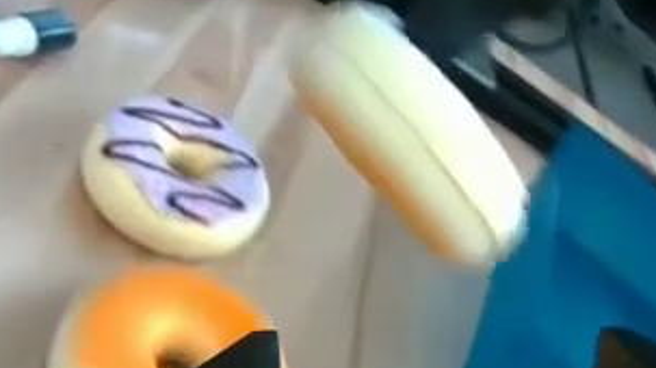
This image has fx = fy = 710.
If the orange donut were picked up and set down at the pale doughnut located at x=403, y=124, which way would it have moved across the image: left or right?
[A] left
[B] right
[B] right
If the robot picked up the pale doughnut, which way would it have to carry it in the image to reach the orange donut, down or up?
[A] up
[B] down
[B] down
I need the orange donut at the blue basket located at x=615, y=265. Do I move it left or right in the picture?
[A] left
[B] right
[B] right
